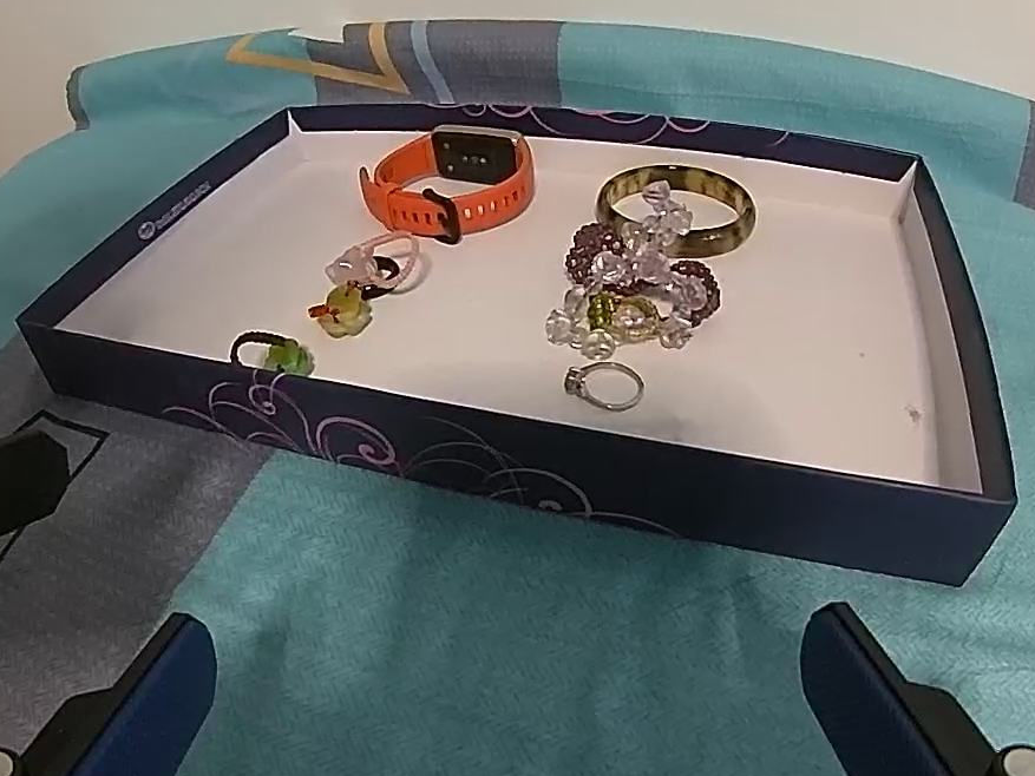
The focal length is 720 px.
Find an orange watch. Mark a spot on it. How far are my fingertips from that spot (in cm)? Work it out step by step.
Where the fingertips would meet: at (509, 615), depth: about 12.9 cm
Orange watch: at (484, 157), depth: about 29.5 cm
Ahead = object depth - fingertip depth = 29.5 - 12.9 = 16.6 cm
Right of the fingertips: about -0.9 cm
Down from the fingertips: about -14.7 cm
Total distance = sqrt(ahead^2 + right^2 + down^2) = sqrt(16.6^2 + (-0.9)^2 + (-14.7)^2) = 22.2 cm
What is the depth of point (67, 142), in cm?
46.7
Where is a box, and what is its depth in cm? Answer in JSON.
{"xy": [831, 418], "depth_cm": 19.0}
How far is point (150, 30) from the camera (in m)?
0.468
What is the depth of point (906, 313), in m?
0.223
